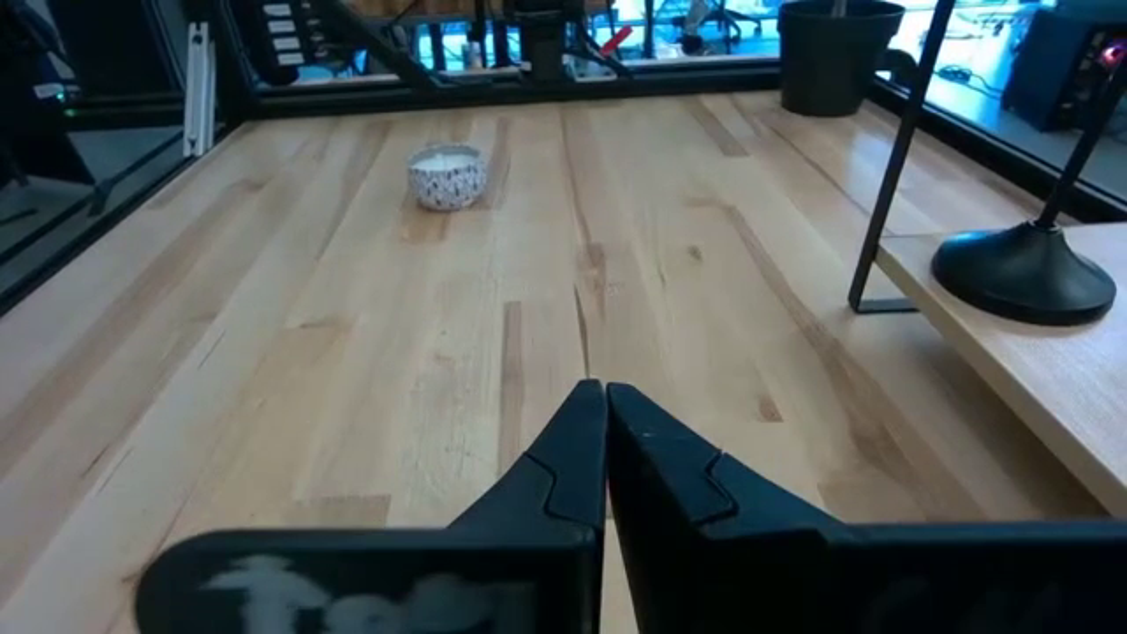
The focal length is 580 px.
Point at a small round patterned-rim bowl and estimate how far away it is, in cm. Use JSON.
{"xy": [448, 175], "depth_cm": 43.8}
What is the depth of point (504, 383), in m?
0.295
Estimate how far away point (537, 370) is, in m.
0.302
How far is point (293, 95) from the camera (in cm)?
68.2
